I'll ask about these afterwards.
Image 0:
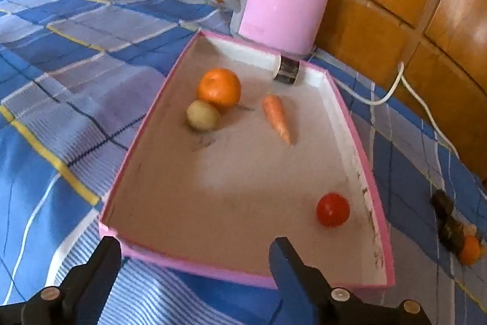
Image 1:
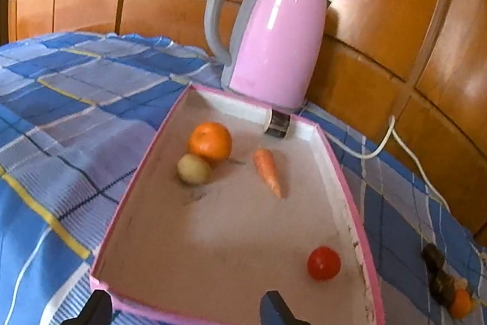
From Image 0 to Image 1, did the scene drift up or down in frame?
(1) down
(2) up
1

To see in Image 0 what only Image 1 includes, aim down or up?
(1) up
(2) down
1

